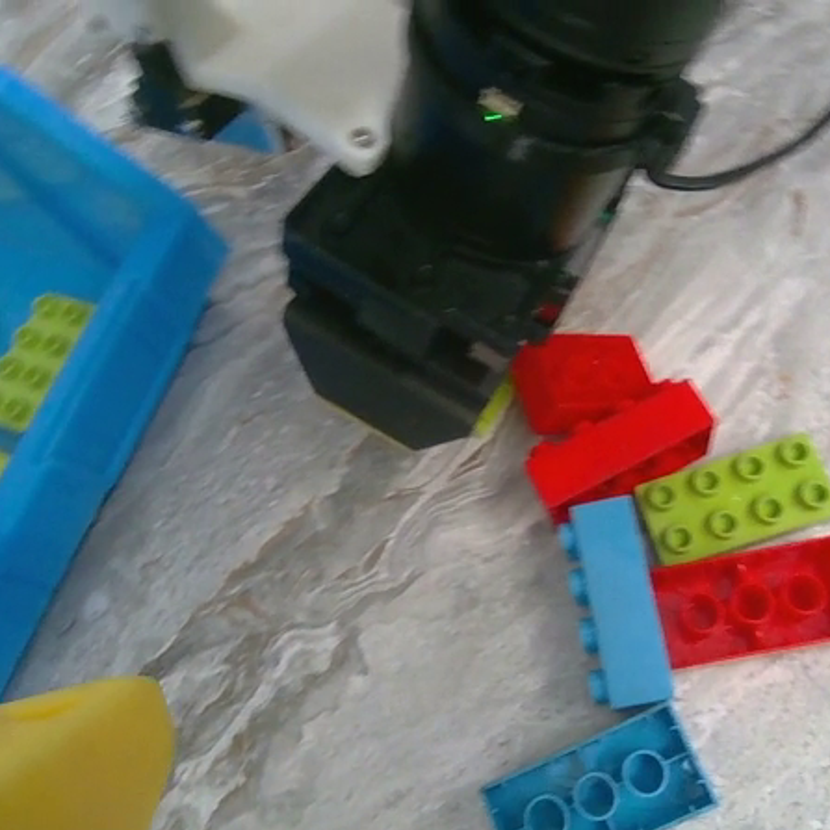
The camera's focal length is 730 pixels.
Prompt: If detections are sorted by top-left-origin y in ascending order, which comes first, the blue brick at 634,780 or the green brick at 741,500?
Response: the green brick

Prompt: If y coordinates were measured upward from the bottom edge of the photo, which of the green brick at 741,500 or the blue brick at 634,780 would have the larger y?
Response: the green brick

